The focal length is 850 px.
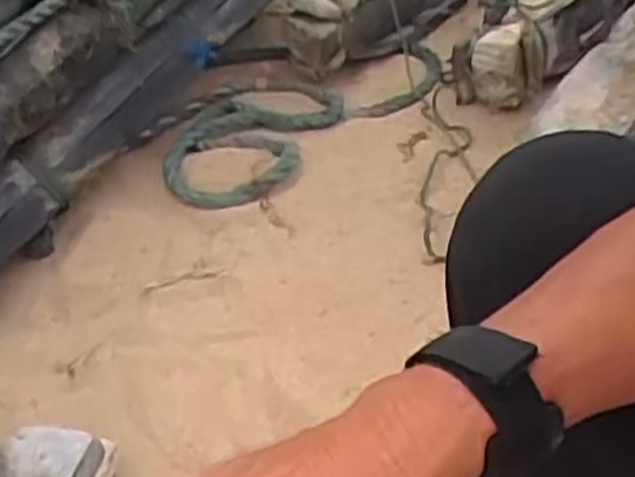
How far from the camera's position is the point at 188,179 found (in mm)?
1115

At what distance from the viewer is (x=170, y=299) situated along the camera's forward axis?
991mm

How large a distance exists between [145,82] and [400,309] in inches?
17.14

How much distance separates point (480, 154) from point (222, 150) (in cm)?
34.7

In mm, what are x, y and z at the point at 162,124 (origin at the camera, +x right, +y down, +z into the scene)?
(-218, -160, 1196)

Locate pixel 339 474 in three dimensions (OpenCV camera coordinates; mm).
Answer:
(8, 86, 312)

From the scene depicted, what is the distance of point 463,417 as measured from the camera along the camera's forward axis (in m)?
0.313

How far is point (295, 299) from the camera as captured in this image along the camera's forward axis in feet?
3.291

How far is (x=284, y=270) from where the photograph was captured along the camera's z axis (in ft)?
3.388

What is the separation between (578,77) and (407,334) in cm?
33.7

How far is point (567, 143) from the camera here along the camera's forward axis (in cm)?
46.8

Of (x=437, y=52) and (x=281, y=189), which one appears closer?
(x=281, y=189)

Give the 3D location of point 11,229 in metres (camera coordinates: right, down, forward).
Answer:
(-0.346, -0.011, 0.948)

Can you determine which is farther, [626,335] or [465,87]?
[465,87]

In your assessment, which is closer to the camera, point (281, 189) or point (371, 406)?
point (371, 406)

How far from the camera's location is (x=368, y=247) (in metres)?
1.048

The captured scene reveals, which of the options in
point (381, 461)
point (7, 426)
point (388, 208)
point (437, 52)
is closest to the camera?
point (381, 461)

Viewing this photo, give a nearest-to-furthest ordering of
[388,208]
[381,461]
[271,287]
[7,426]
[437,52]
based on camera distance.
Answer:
[381,461], [7,426], [271,287], [388,208], [437,52]

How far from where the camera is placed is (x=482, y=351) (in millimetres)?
326

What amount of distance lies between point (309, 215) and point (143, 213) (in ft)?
0.696

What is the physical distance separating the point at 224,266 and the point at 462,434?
0.726 meters

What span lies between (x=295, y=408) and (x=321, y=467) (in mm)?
595

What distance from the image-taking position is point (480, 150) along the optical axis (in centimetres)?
115.5
